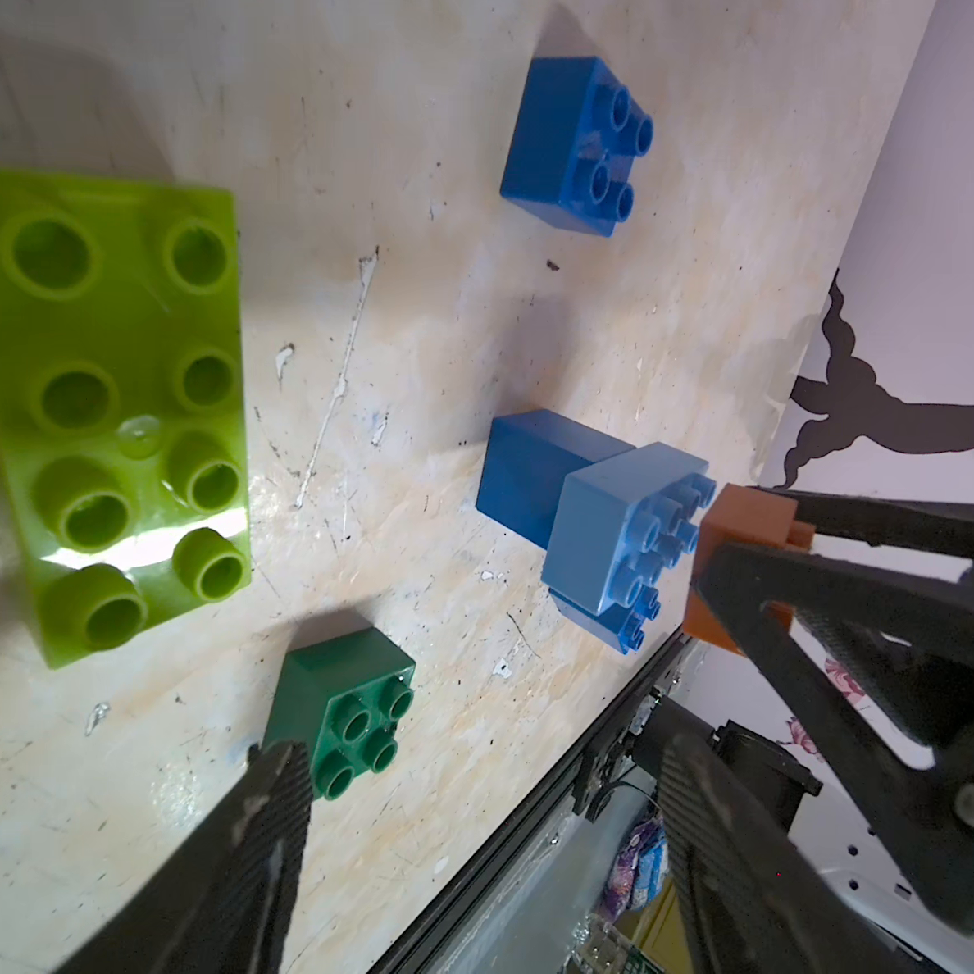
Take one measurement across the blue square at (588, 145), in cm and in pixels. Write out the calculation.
Physical size: about 3.5 cm
Edge pixels: (515, 126), (636, 158)
Size in pixels = sqrt((636 - 515)^2 + (158 - 126)^2) = 125 px
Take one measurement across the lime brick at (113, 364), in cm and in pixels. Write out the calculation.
Physical size: about 6.1 cm
Edge pixels: (78, 176), (162, 621)
Size in pixels = sqrt((162 - 78)^2 + (621 - 176)^2) = 453 px
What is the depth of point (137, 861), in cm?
12.9
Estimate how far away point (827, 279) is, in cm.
54.9
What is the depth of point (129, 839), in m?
0.12
